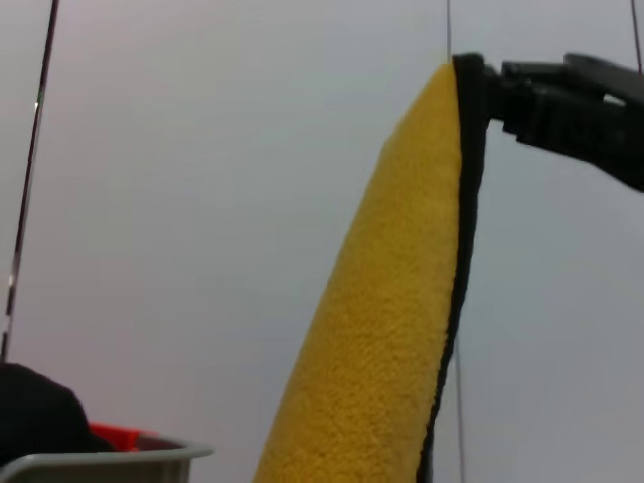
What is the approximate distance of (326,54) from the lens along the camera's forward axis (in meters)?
0.547

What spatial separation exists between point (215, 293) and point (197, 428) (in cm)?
9.8

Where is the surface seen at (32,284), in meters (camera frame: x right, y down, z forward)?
(-0.188, 0.027, 0.411)

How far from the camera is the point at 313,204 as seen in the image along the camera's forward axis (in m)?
0.512

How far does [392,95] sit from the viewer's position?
1.881 ft

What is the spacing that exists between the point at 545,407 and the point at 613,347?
0.392 feet

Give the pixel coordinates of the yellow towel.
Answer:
[403,303]

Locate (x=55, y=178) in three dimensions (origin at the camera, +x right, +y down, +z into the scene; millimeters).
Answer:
(-181, -46, 430)

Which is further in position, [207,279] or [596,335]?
[596,335]

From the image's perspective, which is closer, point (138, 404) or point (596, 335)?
point (138, 404)

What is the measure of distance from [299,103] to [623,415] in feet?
1.537

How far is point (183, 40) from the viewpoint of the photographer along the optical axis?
1.603 feet

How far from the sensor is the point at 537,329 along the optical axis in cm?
60.3

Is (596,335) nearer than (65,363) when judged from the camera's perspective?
No

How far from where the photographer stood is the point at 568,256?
644 millimetres

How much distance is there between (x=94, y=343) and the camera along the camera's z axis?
0.420 metres

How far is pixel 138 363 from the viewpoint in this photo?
0.430 meters

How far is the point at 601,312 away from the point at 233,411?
0.422m
